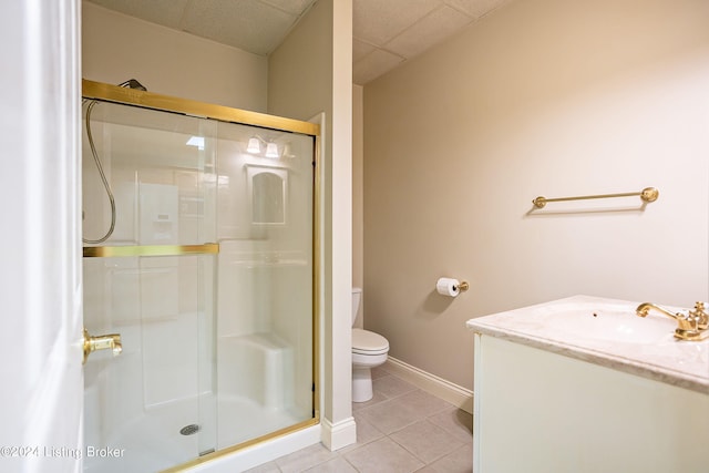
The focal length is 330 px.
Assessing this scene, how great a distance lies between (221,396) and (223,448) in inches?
9.7

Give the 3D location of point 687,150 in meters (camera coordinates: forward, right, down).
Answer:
(1.34, 1.37, -0.36)

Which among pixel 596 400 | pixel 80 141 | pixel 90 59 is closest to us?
pixel 80 141

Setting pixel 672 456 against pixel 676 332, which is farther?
pixel 676 332

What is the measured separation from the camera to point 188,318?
5.90 ft

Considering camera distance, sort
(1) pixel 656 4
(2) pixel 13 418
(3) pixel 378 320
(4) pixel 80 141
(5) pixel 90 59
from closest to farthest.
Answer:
(2) pixel 13 418, (4) pixel 80 141, (1) pixel 656 4, (5) pixel 90 59, (3) pixel 378 320

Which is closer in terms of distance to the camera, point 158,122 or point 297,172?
point 158,122

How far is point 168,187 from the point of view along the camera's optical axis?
67.3 inches

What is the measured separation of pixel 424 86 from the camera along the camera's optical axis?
2.50 m

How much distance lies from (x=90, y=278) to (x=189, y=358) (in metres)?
0.63

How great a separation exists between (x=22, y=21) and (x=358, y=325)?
302cm

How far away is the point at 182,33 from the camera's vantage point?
2.27 metres

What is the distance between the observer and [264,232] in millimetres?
1916

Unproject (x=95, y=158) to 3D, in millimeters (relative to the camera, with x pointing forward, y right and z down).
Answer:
(1531, -1216, -365)

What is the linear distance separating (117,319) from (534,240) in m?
2.26

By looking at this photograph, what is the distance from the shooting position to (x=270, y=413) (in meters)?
1.86

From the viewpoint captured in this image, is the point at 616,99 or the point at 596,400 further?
the point at 616,99

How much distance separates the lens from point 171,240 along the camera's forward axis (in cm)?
165

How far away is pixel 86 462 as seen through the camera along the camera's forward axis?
1458 millimetres

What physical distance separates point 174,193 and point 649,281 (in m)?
2.30

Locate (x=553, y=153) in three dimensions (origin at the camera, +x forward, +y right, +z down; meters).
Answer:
(1.78, 1.09, -0.45)

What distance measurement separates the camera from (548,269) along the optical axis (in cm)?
180

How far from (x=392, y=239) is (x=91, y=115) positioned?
6.88 ft
